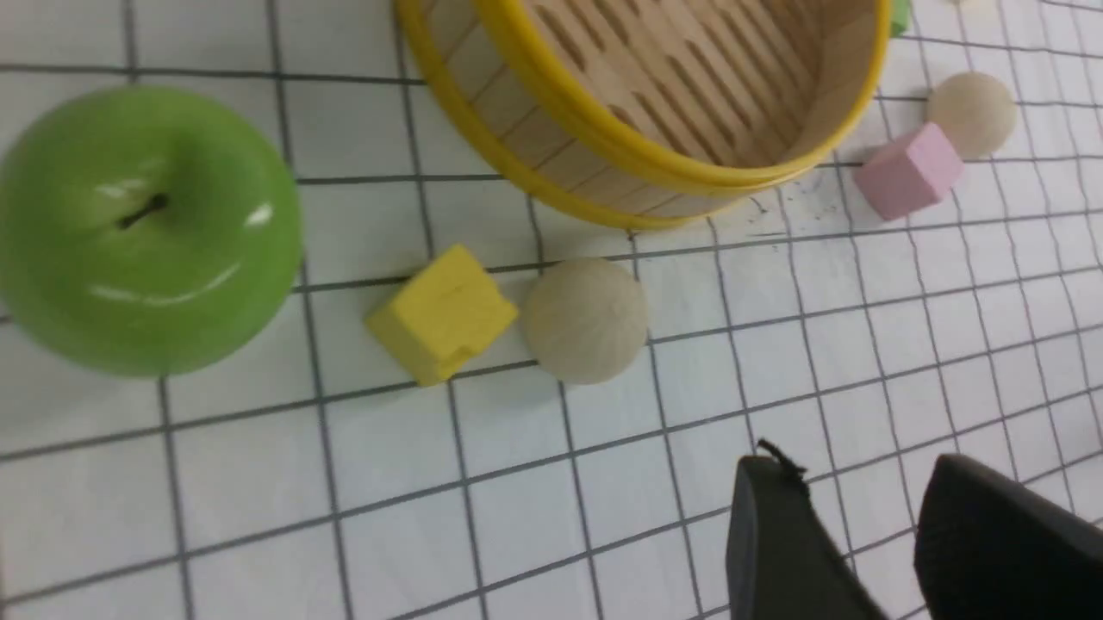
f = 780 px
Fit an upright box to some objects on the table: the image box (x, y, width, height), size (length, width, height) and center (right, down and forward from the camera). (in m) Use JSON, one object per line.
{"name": "yellow cube", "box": [365, 245, 153, 142], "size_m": [0.038, 0.034, 0.035], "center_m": [-0.042, 0.004, 0.282]}
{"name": "beige round object", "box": [521, 258, 127, 126], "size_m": [0.046, 0.038, 0.038], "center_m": [0.012, 0.005, 0.309]}

